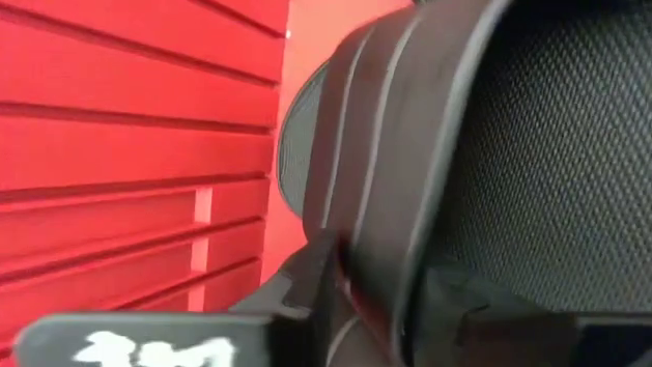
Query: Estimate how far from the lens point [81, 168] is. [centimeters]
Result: 13.9 cm.
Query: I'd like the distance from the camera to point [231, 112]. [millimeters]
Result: 202 mm.
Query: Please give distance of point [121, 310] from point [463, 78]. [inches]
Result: 6.9 in.
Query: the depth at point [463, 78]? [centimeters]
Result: 7.6 cm.
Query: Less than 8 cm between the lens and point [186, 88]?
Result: No.
